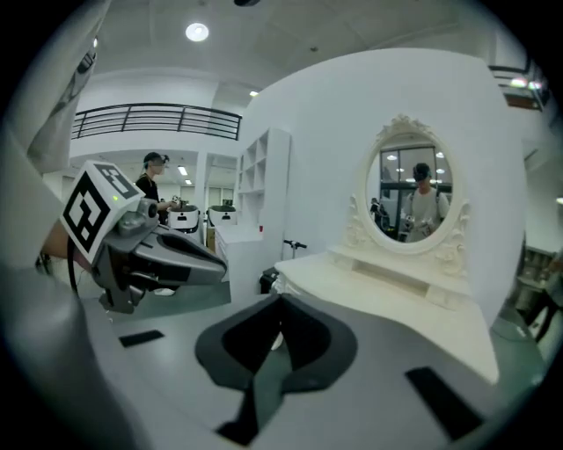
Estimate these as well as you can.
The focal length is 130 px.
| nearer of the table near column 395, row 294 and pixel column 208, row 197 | the table near column 395, row 294 |
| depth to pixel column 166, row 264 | 10.0cm |
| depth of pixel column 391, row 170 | 55.3cm |
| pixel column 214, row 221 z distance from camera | 222.6cm |
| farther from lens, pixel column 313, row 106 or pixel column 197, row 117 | pixel column 197, row 117 |
